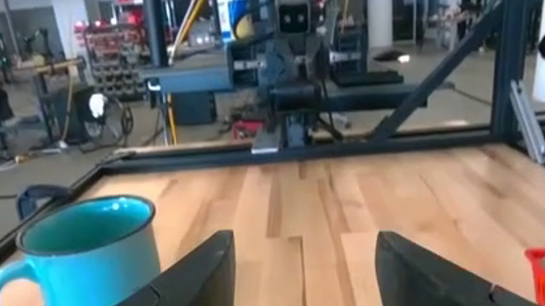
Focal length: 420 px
What's the depth to the spot at column 479, row 137?
A) 72 cm
B) 51 cm
Answer:
A)
how far away is the spot at column 280, row 194 from the camera in this shot
A) 125 cm
B) 29 cm
C) 60 cm
Answer:
C)
The spot at column 22, row 48 closer than the spot at column 308, row 115?
A) Yes
B) No
Answer:
B)
distance from the spot at column 0, row 107 to the spot at column 479, row 137?
A) 135 cm
B) 408 cm
C) 708 cm
D) 235 cm
Answer:
B)
In this picture, how far from the camera is the spot at column 68, row 143?
A) 78 cm
B) 772 cm
C) 168 cm
D) 360 cm
Answer:
D)
Would the spot at column 65, row 81 be more than 600 cm from the camera in this shot?
A) No
B) Yes
Answer:
A)
Can you tell how far the spot at column 0, row 107 is from the camera?
A) 370 cm
B) 549 cm
Answer:
A)
dist the spot at column 280, row 194 to the spot at column 65, row 81?
A) 111 cm
B) 165 cm
C) 368 cm
D) 247 cm
Answer:
C)
